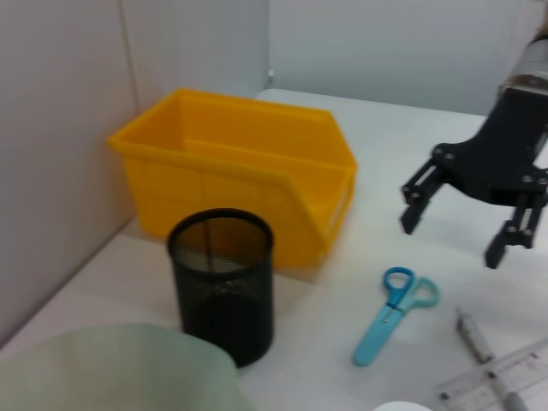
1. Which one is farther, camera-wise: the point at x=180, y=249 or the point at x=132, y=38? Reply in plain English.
The point at x=132, y=38 is more distant.
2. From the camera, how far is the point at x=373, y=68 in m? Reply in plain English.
0.891 m.
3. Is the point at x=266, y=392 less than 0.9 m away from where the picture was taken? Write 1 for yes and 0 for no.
1
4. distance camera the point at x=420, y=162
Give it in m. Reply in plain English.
I'd say 0.698 m.
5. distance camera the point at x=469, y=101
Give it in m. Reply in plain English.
It's roughly 0.896 m from the lens.
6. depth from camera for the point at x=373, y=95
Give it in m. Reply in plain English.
I'd say 0.918 m.
